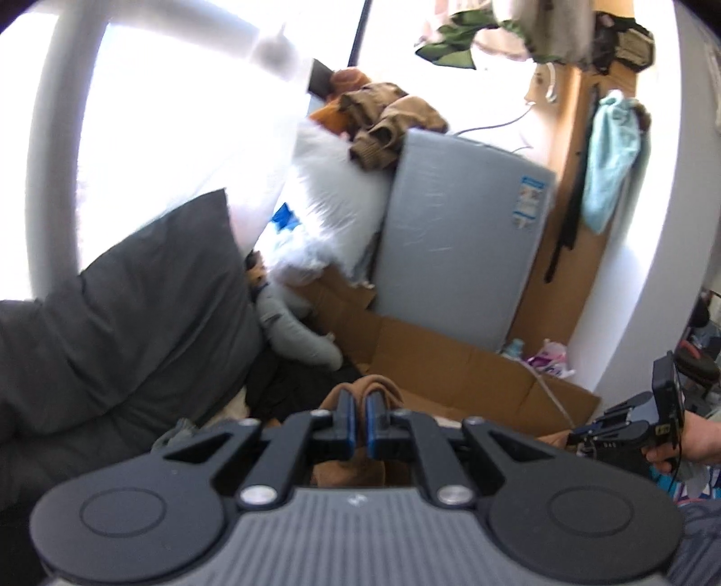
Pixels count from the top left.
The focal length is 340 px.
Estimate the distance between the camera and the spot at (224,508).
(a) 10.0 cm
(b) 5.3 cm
b
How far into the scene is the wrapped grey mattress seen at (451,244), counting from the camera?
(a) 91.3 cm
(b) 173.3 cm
a
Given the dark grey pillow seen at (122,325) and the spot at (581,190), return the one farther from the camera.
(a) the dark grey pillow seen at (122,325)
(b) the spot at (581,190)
b
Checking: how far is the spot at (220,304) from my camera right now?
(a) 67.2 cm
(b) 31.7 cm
a
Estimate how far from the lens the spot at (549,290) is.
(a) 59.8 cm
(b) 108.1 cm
b
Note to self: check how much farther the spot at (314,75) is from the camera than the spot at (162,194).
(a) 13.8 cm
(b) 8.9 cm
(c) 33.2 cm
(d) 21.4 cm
c
